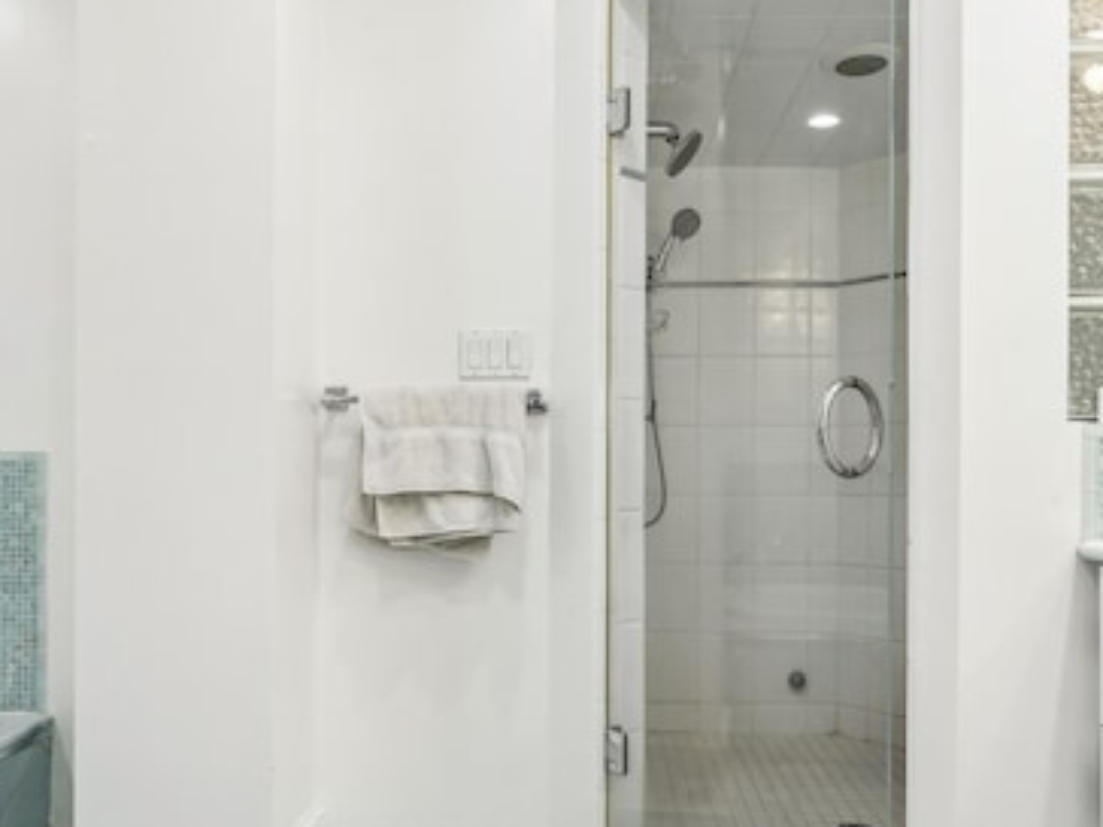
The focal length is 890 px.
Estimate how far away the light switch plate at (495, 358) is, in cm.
194.2
